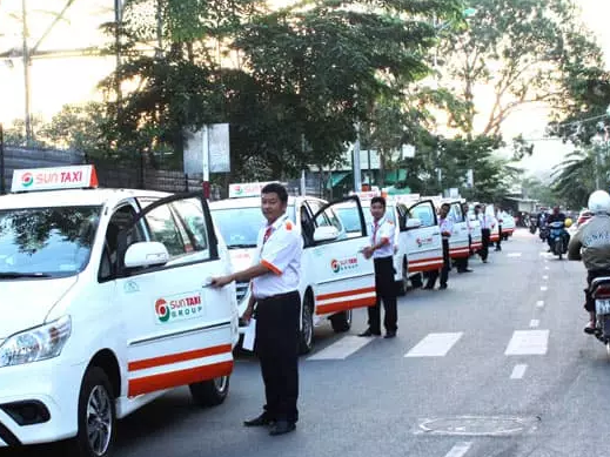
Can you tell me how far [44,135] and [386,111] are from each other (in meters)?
12.2

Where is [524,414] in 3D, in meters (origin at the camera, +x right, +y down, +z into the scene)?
(1.76, 1.49, 9.47)

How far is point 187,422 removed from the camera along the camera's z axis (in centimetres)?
967

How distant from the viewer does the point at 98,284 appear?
7889mm

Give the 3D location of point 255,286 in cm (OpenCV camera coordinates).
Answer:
(-39, 45, 917)

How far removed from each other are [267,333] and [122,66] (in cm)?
1515

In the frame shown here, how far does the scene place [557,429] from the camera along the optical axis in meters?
8.77

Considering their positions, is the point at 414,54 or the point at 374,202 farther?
the point at 414,54

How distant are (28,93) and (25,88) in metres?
0.27

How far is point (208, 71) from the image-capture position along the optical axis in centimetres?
2358

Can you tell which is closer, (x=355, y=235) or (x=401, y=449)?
(x=401, y=449)

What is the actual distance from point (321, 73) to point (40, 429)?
17.5m

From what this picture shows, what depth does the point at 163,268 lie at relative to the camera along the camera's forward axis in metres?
8.83

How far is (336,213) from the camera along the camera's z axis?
58.1 feet

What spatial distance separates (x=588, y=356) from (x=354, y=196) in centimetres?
453

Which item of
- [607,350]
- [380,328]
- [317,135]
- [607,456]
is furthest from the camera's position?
[317,135]

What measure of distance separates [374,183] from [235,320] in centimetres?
4579

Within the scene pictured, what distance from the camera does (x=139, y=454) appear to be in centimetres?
840

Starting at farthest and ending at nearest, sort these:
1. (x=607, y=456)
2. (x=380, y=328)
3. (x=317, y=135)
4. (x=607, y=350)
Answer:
1. (x=317, y=135)
2. (x=380, y=328)
3. (x=607, y=350)
4. (x=607, y=456)

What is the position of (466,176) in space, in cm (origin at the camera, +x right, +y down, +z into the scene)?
(967, -311, 7085)

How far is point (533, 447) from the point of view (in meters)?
8.11

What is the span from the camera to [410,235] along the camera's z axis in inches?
940

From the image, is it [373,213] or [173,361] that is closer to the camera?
[173,361]
